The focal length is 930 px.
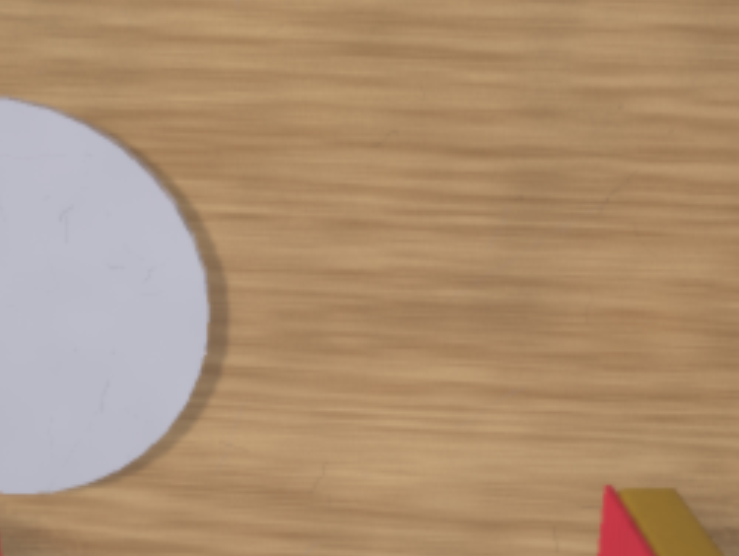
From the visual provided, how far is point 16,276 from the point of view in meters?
0.20

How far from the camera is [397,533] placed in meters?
0.23

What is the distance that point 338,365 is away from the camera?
216 mm

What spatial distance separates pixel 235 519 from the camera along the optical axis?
0.23 metres

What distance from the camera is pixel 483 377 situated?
219mm

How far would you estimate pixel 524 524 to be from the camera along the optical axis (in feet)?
0.76

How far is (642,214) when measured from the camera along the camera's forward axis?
20.8 centimetres

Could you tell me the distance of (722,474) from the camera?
23.1 cm

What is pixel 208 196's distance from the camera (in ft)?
0.66
